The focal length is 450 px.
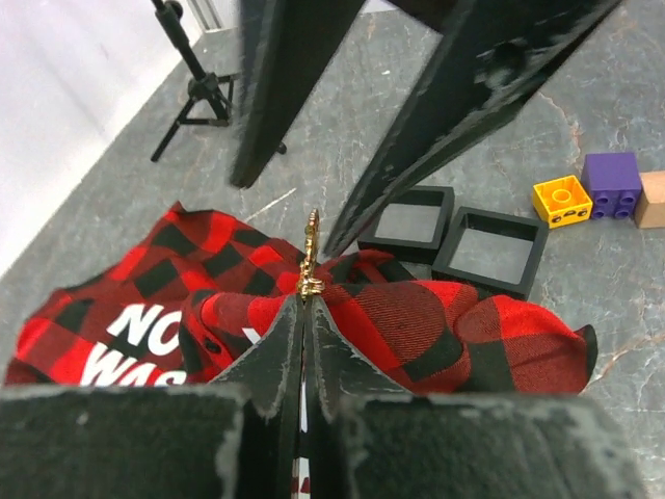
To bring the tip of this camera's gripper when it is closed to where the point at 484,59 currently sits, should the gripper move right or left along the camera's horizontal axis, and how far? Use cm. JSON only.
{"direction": "right", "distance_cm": 3.9}

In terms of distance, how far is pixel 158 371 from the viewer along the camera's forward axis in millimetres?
301

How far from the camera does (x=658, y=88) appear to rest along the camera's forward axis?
1.381 ft

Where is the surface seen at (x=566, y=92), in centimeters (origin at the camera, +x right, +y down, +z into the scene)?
(22.9, -15.4, 44.9)

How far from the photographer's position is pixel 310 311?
12.7 cm

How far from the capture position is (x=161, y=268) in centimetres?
39.3

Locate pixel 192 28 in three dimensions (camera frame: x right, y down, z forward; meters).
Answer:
(-0.246, -0.387, 0.773)

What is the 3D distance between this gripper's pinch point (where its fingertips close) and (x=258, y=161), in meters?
0.050

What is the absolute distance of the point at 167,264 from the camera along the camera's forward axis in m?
0.395

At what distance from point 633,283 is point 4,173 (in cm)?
66.2

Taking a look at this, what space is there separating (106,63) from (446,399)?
0.750 metres

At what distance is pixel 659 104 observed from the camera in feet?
1.344

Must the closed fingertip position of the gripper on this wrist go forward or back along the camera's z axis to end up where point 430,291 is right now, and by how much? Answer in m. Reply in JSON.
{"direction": "forward", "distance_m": 0.044}

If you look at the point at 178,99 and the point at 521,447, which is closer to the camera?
the point at 521,447

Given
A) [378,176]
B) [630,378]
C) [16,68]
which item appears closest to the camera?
[378,176]

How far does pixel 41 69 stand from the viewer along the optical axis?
55.9cm

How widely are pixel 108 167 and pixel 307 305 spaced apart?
565 mm

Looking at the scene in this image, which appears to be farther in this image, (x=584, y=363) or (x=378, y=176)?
(x=584, y=363)

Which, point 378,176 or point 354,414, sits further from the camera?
point 378,176

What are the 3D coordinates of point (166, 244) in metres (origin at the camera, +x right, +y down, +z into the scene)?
(-0.157, -0.004, 0.417)

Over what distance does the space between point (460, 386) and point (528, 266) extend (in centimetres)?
17.4

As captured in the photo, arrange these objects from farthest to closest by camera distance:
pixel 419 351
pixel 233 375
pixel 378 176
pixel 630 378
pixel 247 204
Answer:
1. pixel 247 204
2. pixel 630 378
3. pixel 419 351
4. pixel 378 176
5. pixel 233 375

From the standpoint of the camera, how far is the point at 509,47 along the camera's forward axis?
8.5cm

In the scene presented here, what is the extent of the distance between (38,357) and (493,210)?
0.396 metres

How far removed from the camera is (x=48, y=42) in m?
0.562

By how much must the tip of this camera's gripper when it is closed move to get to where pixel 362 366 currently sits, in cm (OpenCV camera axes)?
(1.5, 0.4, -6.0)

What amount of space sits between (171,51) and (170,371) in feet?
2.057
